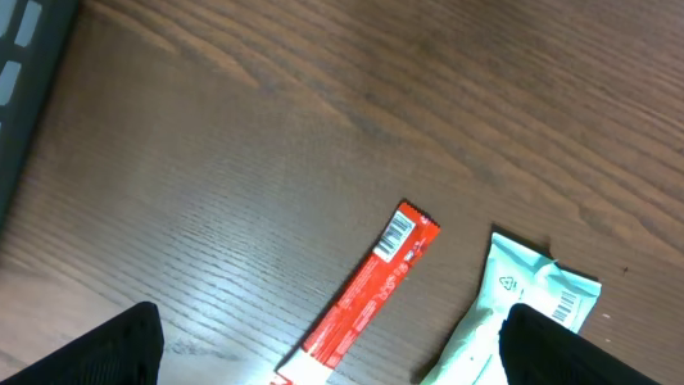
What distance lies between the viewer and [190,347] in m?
0.296

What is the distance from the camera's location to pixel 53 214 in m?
0.286

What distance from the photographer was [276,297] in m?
0.295

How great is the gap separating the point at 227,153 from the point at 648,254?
30.5 centimetres

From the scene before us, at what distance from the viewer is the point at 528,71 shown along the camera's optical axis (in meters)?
0.289

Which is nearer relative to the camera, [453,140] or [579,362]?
[579,362]

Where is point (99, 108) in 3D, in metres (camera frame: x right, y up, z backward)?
(-0.169, 0.059, -0.281)

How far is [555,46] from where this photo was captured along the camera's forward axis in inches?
11.36

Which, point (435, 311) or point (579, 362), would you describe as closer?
point (579, 362)

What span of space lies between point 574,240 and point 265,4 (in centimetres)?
27.1

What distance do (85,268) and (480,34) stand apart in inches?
12.69

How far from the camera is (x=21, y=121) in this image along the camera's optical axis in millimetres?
260

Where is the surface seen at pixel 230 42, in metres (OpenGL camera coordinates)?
(-0.077, 0.103, -0.281)

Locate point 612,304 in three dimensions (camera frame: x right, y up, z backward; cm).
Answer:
(19.2, -8.0, -30.2)

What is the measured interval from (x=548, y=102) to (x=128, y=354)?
29.6 centimetres

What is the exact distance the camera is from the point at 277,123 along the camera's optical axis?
28.6 centimetres

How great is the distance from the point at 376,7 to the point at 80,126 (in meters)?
0.222

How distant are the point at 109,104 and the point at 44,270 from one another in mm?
127

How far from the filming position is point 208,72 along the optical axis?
0.282m

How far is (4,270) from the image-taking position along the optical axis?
288 millimetres
